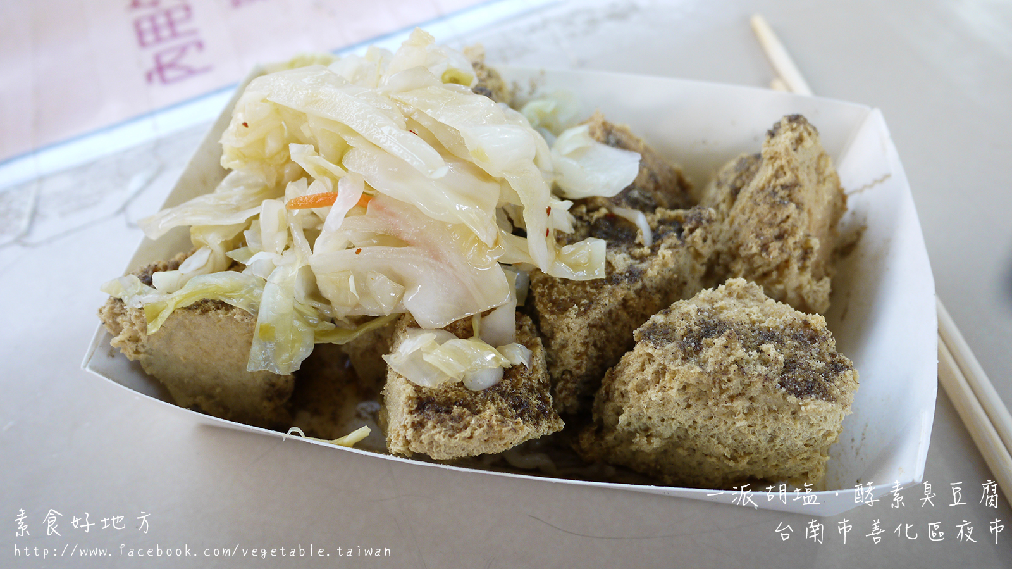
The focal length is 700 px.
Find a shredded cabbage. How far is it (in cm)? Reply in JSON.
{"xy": [388, 212], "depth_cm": 12.3}
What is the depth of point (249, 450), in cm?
14.1
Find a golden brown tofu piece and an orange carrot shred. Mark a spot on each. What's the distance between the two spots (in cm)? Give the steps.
Golden brown tofu piece: at (725, 394), depth ≈ 11.7 cm
Orange carrot shred: at (320, 200), depth ≈ 12.7 cm
Gap in the image plane ≈ 7.8 cm
Depth gap = 12.7 - 11.7 = 1.0 cm
Total distance = √(gap in the image plane² + depth gap²) = √(7.8² + 1.0²) = 7.9 cm
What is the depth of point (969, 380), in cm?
15.5
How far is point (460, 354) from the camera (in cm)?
11.8
